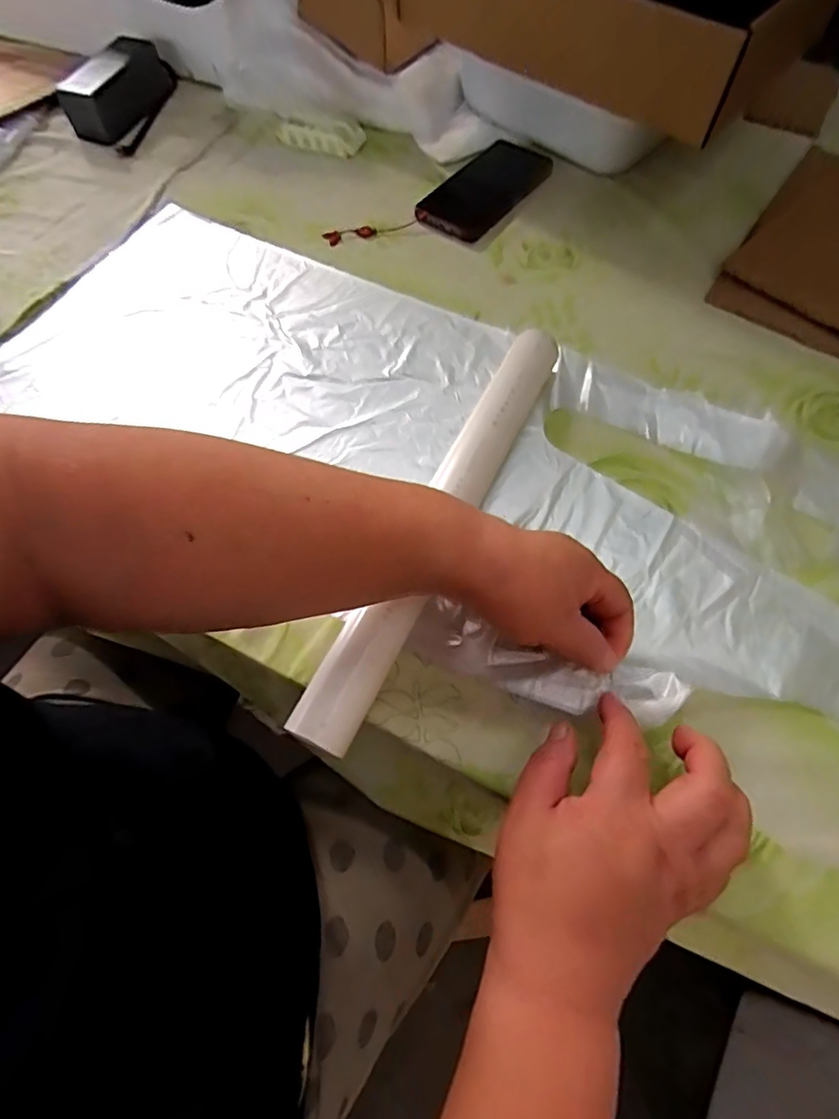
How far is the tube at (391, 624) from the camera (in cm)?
40.0
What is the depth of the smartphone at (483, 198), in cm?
61.8
